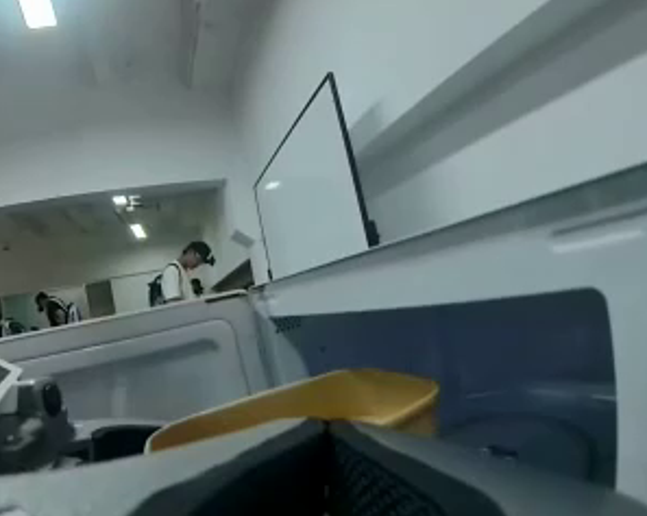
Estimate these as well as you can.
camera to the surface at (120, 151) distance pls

The camera is 105.6 in from the surface at (120, 151).

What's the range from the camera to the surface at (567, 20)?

I'd estimate 23.2 in.

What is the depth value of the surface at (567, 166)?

I'd estimate 28.1 in.

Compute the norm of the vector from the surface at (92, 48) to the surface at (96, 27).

Somewhere around 10.5 in.

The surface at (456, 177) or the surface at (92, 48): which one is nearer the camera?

It's the surface at (456, 177).

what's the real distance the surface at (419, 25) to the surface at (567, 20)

Roughly 18.1 in.

